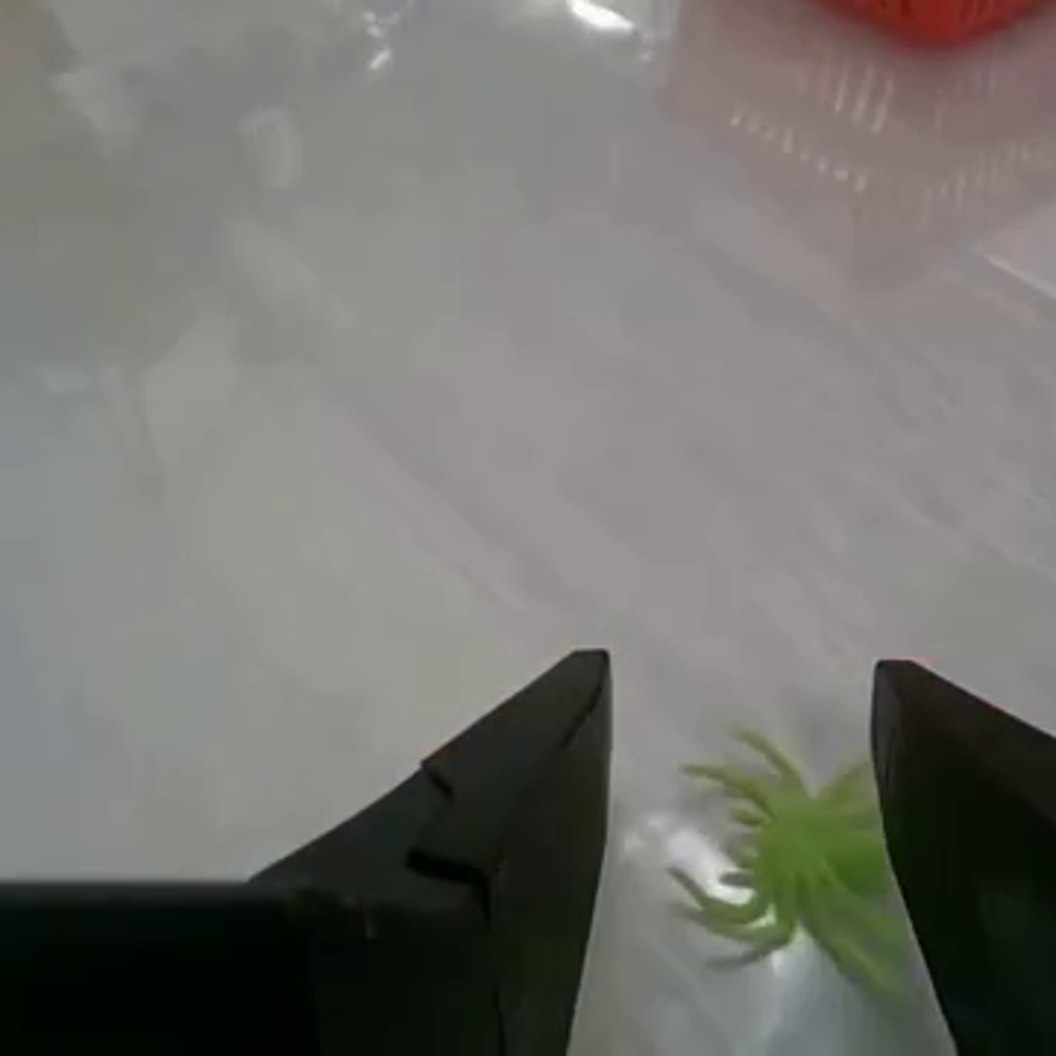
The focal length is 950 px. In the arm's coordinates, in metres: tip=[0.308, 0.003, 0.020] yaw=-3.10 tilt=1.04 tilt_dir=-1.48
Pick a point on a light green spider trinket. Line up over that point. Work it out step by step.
Light green spider trinket: at (805, 872)
Where the gripper would land: (759, 768)
Offset right in the image ≈ 0.004 m
Offset up in the image ≈ -0.013 m
Image right, in the arm's axes = (cos(yaw), sin(yaw)) = (cos(-3.10), sin(-3.10)) = (-0.999, -0.042)
Image up, in the arm's axes = (-sin(yaw), cos(yaw)) = (0.042, -0.999)
Move = offset right · image right + offset up · image up = 0.004 · (-0.999, -0.042) + (-0.013) · (0.042, -0.999) = (-0.005, 0.013) m
Target = tip + move = (0.308, 0.003) + (-0.005, 0.013) = (0.303, 0.016) m
Length of the move = √((-0.005)² + 0.013²) = 0.014 m
Lined up already (within 0.02 m)? 0.014 < 0.02, so yes
